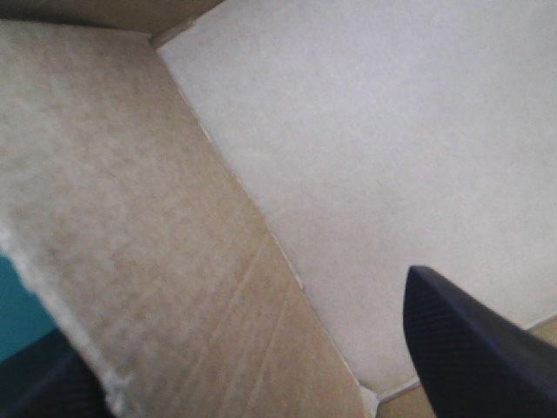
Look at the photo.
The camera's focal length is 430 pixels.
I want to know how far the point at (33, 387) is from the camera. (in cm) Tell me briefly.
That's 6.6 centimeters.
Camera-to-point at (517, 354) range? (in cm) Tell me briefly.
Somewhere near 7.5 centimeters.
Where along the depth axis is the point at (90, 401), counting from the camera? (in cm) Tell me briefly.
Approximately 8.3 centimeters.
